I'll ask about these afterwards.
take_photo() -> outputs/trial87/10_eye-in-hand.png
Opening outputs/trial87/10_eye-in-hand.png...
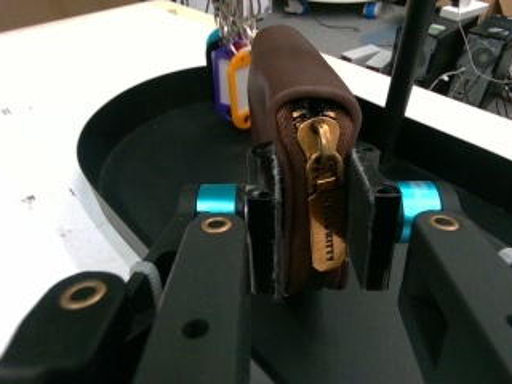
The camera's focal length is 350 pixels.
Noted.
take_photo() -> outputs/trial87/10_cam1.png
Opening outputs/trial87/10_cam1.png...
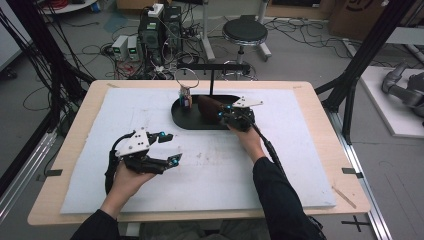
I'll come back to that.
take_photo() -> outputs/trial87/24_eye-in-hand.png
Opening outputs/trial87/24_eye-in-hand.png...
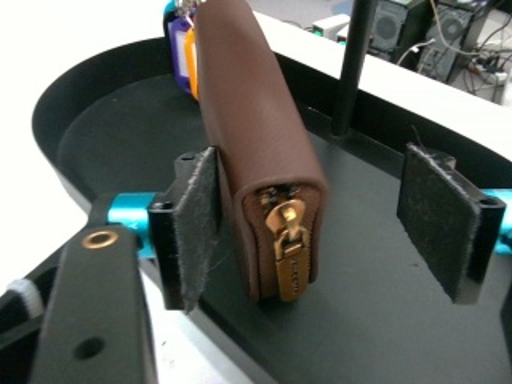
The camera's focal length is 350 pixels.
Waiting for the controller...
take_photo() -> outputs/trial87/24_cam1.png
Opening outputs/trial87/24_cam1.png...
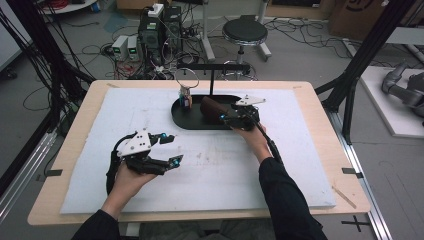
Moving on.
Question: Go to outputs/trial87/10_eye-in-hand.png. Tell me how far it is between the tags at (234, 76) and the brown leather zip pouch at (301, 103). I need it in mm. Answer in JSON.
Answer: {"value_mm": 110}

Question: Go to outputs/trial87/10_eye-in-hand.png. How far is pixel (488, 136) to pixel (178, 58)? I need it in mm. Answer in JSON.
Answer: {"value_mm": 287}

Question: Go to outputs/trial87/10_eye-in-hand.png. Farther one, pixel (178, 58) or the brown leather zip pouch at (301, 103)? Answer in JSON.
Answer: {"value": "pixel (178, 58)"}

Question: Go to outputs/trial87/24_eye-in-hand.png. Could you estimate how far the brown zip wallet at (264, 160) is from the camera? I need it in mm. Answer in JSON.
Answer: {"value_mm": 100}

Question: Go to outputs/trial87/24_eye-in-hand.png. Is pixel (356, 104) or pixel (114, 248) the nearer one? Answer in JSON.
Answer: {"value": "pixel (114, 248)"}

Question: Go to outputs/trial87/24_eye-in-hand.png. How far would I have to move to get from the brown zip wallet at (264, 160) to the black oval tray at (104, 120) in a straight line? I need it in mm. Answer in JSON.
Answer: {"value_mm": 173}

